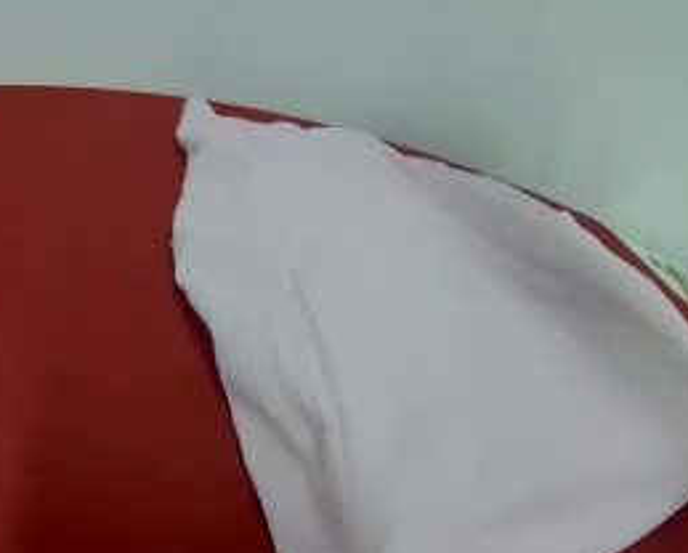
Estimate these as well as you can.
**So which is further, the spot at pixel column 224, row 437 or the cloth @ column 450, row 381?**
cloth @ column 450, row 381

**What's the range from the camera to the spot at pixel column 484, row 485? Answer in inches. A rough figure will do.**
5

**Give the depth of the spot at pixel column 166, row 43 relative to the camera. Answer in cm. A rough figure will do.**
44

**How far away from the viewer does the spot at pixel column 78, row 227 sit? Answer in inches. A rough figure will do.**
8

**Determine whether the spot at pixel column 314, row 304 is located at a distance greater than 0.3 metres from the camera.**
no

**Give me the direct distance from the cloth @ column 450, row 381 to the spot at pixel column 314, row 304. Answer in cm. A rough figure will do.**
7

